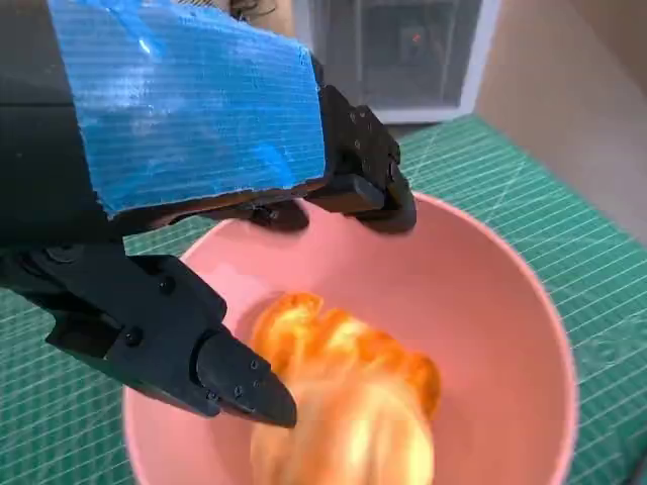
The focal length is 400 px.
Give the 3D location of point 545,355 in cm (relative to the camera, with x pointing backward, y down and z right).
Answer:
(-18.1, 5.1, 10.3)

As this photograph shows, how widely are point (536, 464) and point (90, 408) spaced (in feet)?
0.86

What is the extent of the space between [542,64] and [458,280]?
205.0 cm

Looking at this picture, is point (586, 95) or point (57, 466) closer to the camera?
point (57, 466)

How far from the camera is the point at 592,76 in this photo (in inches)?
68.54

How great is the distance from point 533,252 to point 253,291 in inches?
8.97

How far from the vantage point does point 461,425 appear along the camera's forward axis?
0.21m

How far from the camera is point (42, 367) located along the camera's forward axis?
0.29 meters

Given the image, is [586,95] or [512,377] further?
[586,95]

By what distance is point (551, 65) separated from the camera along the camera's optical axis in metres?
1.82

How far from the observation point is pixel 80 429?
10.01 inches

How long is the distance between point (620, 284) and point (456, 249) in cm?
15.9

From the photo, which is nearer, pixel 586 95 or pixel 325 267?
pixel 325 267

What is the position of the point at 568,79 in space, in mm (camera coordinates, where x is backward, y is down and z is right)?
(-1748, -739, 1097)

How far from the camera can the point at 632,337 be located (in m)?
0.27

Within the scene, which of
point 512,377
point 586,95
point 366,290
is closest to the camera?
point 512,377

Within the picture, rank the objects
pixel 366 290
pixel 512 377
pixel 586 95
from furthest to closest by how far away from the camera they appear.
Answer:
pixel 586 95, pixel 366 290, pixel 512 377

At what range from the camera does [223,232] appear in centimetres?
22.5

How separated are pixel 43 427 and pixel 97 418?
0.117ft

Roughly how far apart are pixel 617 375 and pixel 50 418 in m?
0.37

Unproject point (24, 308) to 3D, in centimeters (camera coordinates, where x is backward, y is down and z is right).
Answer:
(-32.4, 5.3, -24.5)

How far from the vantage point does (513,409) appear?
7.36 inches

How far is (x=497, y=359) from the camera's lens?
207 mm
